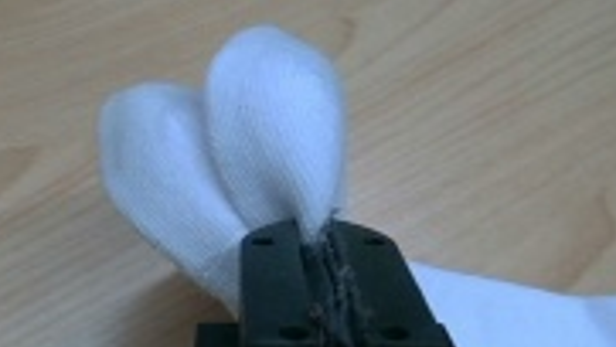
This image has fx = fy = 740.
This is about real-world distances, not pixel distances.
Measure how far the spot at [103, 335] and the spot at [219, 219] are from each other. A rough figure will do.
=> About 0.06 m
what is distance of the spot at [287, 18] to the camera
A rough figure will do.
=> About 0.25 m
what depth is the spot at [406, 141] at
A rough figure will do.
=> About 0.22 m
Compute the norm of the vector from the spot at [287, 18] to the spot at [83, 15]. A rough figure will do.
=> About 0.07 m
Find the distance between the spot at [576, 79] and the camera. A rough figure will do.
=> About 0.26 m
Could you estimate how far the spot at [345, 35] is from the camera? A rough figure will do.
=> About 0.25 m
